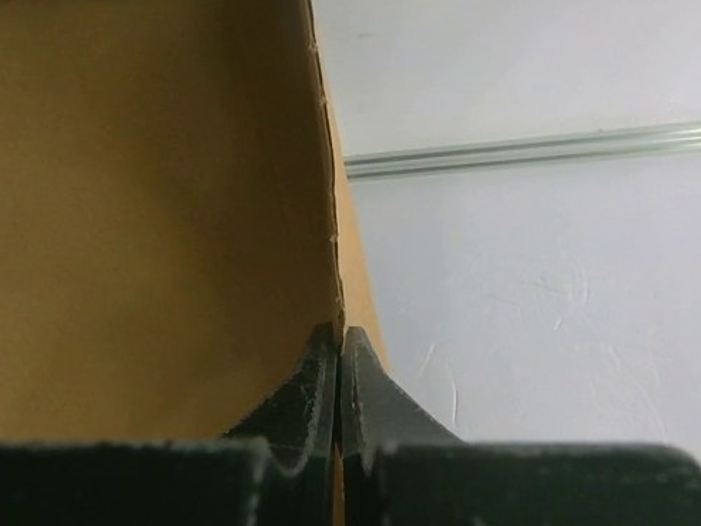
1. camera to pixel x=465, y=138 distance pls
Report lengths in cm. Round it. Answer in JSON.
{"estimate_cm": 80}
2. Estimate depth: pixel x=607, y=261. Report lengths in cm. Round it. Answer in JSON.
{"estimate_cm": 67}
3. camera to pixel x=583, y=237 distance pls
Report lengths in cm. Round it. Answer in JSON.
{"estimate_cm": 70}
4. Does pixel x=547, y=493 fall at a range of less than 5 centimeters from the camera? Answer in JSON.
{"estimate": true}
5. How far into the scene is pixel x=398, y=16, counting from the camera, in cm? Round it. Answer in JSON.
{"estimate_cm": 64}
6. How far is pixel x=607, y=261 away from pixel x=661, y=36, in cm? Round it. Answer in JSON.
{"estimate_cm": 27}
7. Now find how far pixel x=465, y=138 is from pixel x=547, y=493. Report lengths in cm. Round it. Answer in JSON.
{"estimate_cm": 80}
